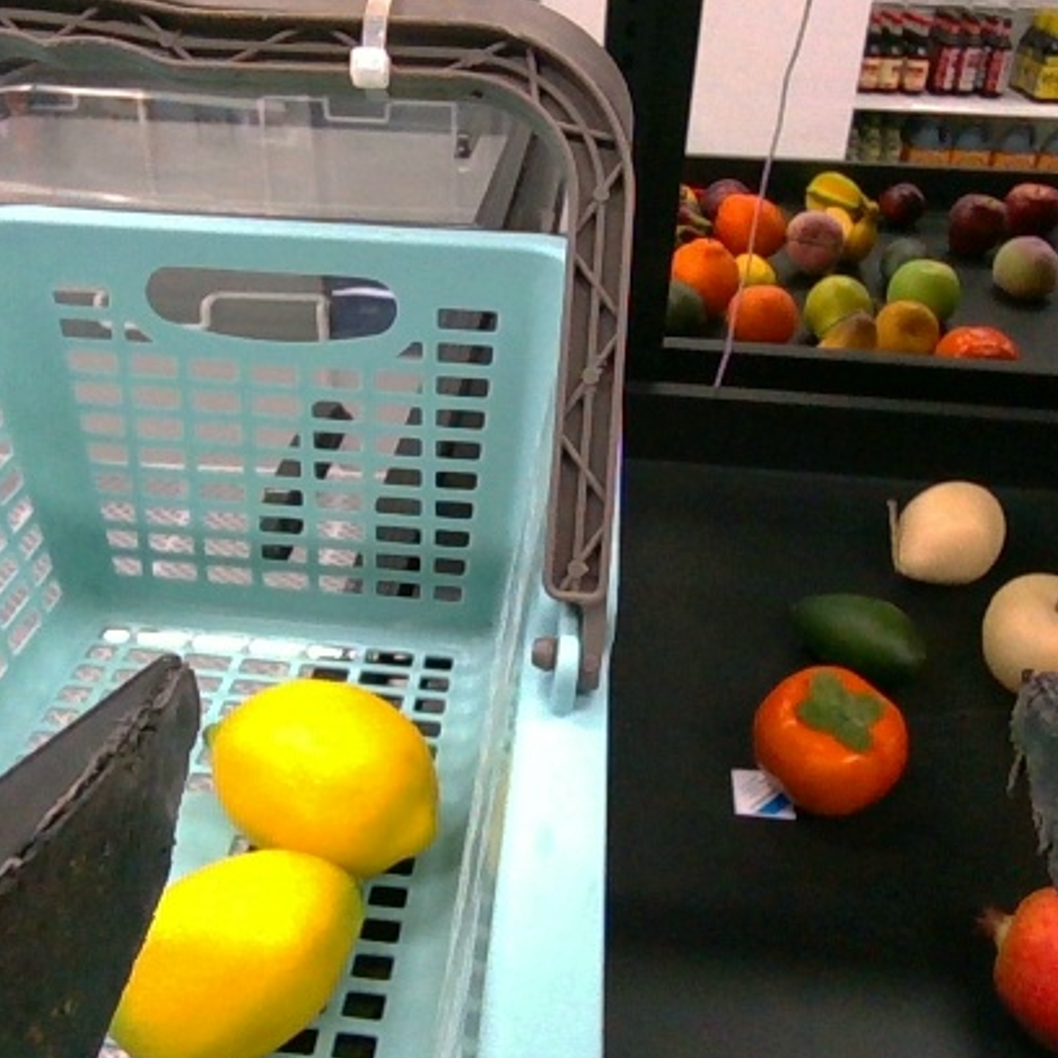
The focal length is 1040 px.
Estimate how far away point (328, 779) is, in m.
0.356
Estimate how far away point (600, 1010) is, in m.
0.156
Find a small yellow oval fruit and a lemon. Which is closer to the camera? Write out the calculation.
Small yellow oval fruit: at (947, 530), depth ≈ 78.8 cm
Lemon: at (325, 771), depth ≈ 35.7 cm
Comparison: 35.7 < 78.8
Closer to the camera: lemon
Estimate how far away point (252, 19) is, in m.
0.202
